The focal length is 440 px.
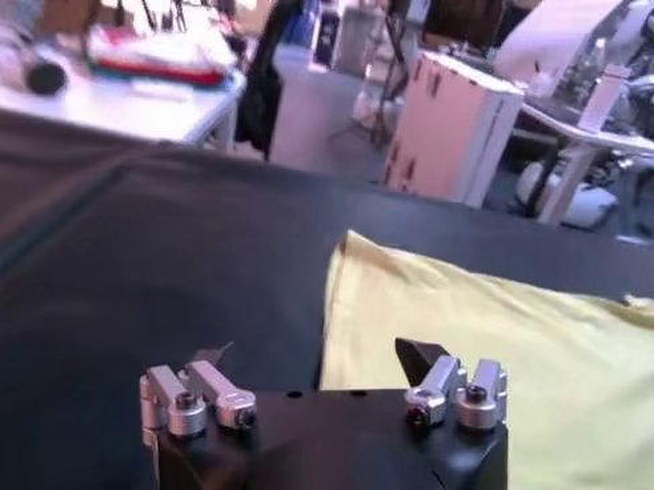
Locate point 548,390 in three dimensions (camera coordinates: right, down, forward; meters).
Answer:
(0.181, 0.119, 0.367)

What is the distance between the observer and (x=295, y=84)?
15.795 feet

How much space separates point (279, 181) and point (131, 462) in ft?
1.373

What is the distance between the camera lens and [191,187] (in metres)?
0.534

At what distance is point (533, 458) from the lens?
1.001 feet

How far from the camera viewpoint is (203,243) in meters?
0.440

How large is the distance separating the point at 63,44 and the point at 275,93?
107.6 cm

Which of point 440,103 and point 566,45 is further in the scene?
point 566,45

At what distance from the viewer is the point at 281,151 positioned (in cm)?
303.7

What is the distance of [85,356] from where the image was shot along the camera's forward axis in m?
0.292

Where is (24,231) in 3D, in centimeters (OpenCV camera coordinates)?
(-28.4, -1.3, 39.1)

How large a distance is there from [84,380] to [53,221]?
20.9cm

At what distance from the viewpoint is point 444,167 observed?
1402mm

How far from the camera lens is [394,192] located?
65.6cm

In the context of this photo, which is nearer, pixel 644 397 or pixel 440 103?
pixel 644 397

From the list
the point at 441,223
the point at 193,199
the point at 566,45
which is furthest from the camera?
the point at 566,45

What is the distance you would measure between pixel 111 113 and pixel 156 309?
49.5 cm

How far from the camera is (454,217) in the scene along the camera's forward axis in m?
0.626

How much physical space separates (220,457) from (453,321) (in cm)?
32.0

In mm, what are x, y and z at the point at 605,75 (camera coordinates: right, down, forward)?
(825, -504, 1342)

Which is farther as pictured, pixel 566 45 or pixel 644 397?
pixel 566 45

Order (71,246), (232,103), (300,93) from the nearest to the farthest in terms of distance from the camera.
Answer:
(71,246) → (232,103) → (300,93)

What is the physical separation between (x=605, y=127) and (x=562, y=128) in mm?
193
